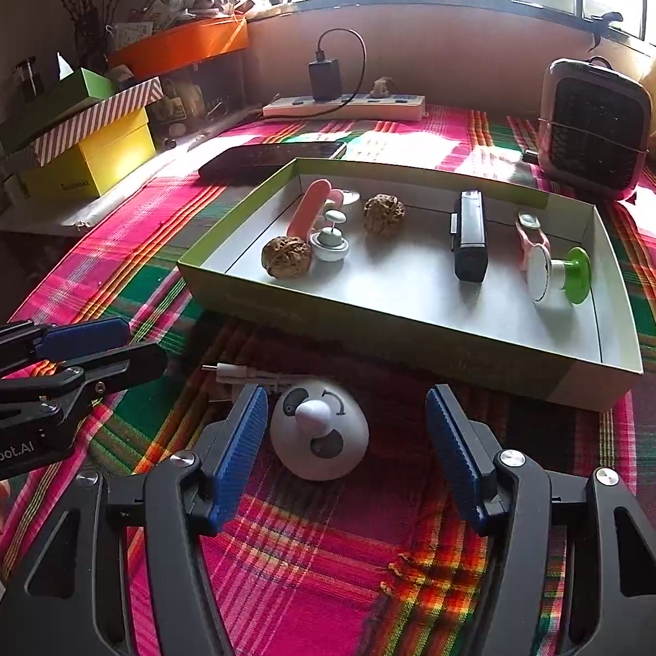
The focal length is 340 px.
### In the camera's image, would moving the round walnut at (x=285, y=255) straight to the left head it toward the power strip?
no

### To set a cup at the far left of the pair in the image, next to which object should it go, the round walnut or the power strip?
the round walnut

